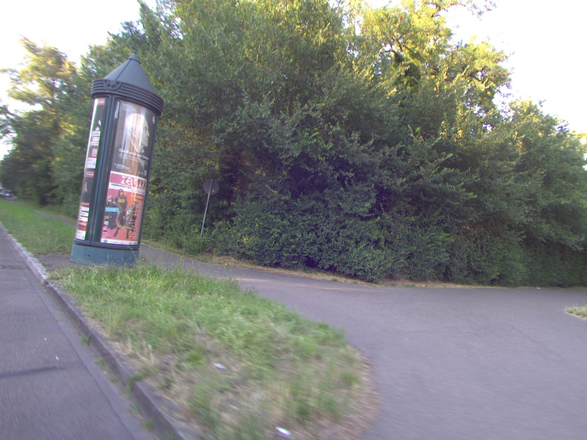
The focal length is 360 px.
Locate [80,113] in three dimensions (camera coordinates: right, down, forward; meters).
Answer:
(-13.07, -6.29, 22.88)

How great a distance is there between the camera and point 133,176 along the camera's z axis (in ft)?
30.4

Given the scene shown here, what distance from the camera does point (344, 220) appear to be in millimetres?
12126

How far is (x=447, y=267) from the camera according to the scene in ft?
57.6

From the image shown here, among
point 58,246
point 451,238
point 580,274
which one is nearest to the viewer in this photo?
point 58,246

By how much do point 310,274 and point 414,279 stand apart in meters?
4.20

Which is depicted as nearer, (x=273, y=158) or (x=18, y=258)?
(x=18, y=258)

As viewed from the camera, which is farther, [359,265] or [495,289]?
[495,289]

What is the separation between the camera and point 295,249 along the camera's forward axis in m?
12.5

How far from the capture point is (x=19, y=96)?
46302mm

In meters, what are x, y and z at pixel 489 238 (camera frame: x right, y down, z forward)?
(10.36, 0.91, 18.77)

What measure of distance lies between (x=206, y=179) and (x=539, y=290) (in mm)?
21606

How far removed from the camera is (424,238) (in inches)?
543

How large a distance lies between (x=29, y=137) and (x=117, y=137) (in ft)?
152

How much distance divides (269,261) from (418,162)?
20.5ft

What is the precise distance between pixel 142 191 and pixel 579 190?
995 inches

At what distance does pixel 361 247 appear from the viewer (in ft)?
39.5

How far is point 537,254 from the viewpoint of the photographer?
24.7 metres

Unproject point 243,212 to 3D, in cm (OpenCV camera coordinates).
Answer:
(-182, -24, 1337)

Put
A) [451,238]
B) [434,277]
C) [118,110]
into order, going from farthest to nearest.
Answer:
[451,238], [434,277], [118,110]

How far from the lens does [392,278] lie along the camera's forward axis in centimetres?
1355

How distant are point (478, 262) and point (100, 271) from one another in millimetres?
17285

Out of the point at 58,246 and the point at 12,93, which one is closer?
the point at 58,246
